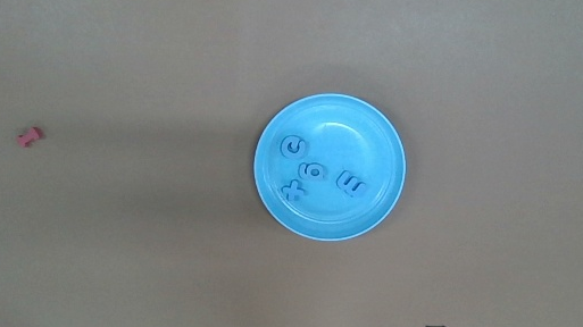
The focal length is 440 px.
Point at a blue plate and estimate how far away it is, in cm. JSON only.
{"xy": [330, 153], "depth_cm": 59.3}
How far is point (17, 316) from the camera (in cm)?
66.2
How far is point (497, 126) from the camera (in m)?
0.585
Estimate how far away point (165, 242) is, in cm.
63.0
